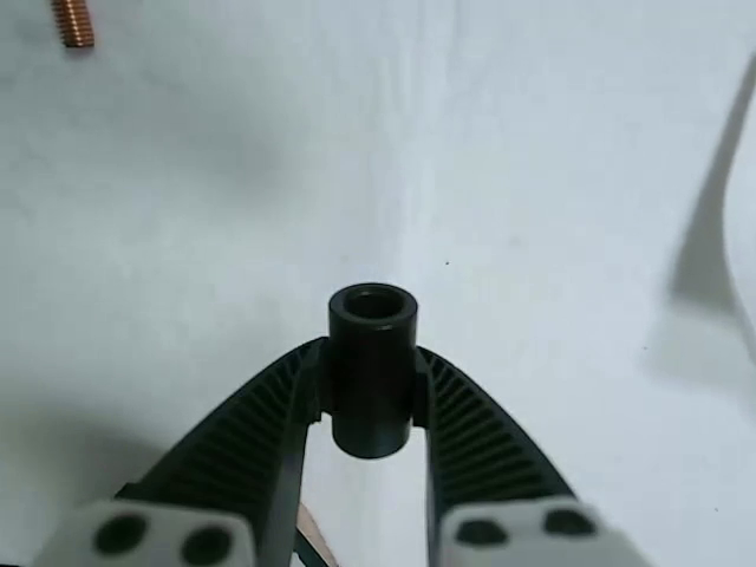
gripper opening for the sleeve: 2.3cm
the sleeve camera depth: 13.0cm
